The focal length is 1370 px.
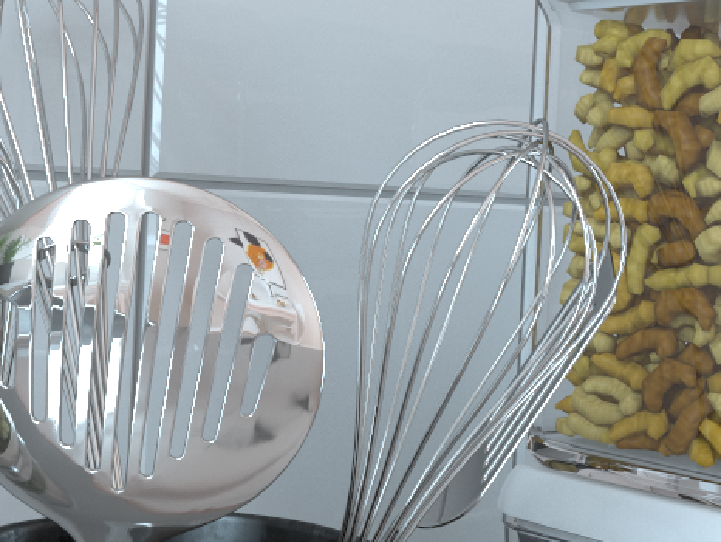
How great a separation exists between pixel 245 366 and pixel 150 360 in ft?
0.05

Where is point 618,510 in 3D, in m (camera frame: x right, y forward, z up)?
(0.07, 0.37, -0.06)

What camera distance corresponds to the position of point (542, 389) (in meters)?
0.26

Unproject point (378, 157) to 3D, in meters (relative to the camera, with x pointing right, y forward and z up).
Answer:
(0.01, 0.53, 0.04)

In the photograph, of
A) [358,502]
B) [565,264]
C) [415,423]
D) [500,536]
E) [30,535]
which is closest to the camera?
[358,502]

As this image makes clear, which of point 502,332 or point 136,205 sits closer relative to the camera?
point 136,205

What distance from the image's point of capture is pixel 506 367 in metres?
0.23

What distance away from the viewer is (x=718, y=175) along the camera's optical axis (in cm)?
35

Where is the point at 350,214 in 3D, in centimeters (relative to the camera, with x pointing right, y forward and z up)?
(0, 52, 2)

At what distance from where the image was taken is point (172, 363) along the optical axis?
21 cm

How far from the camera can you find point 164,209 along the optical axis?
21 centimetres

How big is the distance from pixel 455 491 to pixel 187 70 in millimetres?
237

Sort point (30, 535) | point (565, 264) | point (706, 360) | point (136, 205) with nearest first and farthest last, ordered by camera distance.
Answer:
point (136, 205) < point (30, 535) < point (706, 360) < point (565, 264)

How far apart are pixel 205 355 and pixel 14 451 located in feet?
0.11

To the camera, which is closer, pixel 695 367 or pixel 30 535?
pixel 30 535

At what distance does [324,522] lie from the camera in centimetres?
52

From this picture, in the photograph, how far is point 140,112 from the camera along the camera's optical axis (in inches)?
18.1

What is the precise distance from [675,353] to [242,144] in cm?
19

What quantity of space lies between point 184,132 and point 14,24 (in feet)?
0.23

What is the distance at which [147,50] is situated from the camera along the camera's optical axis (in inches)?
18.2

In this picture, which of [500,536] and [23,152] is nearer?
[23,152]

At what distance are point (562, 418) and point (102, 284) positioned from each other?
0.13m

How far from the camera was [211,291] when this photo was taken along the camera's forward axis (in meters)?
0.48
